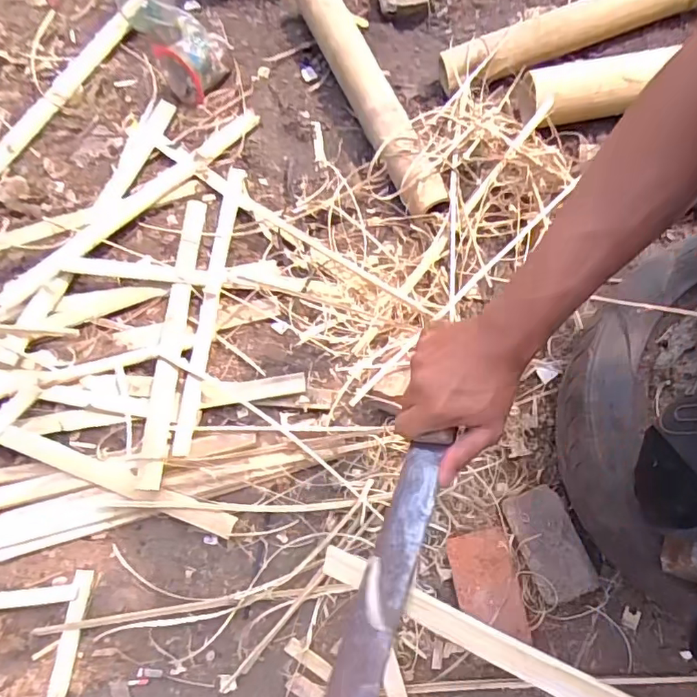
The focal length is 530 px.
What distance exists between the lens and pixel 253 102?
1073 mm

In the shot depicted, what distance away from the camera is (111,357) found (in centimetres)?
91.3

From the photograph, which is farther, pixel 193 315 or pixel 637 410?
pixel 193 315

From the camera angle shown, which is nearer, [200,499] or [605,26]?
[200,499]

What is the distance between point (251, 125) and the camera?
1.045 metres

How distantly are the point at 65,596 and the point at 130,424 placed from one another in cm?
26.4

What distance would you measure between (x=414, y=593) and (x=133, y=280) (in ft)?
2.528

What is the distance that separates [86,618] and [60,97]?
2.972 feet

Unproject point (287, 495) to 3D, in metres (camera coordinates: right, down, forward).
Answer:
(-0.086, 0.227, 0.794)

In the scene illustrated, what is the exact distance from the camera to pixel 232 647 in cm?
73.4

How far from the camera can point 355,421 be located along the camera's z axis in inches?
33.02

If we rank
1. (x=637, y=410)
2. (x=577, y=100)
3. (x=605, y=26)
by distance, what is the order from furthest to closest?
1. (x=605, y=26)
2. (x=577, y=100)
3. (x=637, y=410)

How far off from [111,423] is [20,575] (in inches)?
10.01

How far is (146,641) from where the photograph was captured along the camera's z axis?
2.455ft

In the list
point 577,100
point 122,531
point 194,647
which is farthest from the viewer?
point 577,100

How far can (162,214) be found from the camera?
1.017 metres

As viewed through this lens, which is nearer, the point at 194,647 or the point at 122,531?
the point at 194,647

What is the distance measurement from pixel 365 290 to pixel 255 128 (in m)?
0.384

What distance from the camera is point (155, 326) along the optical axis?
3.086ft

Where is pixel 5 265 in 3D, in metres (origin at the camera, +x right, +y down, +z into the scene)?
(-0.563, -0.122, 1.040)

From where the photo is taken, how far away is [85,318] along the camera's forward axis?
967mm

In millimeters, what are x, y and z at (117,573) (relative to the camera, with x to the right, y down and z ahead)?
(-333, 340, 801)

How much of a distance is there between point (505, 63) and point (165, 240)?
0.662 metres
